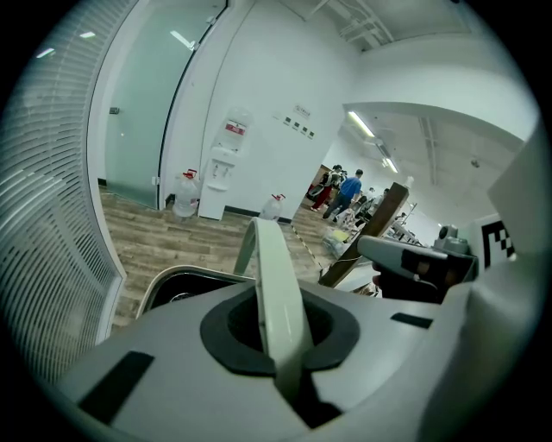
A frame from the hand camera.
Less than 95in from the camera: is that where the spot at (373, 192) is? no
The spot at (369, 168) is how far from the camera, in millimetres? 4722mm
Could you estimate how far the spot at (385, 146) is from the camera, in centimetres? 302cm
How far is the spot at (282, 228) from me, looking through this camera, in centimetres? 204cm
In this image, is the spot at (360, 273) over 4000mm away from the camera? no
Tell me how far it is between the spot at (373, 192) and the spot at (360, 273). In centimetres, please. 436cm
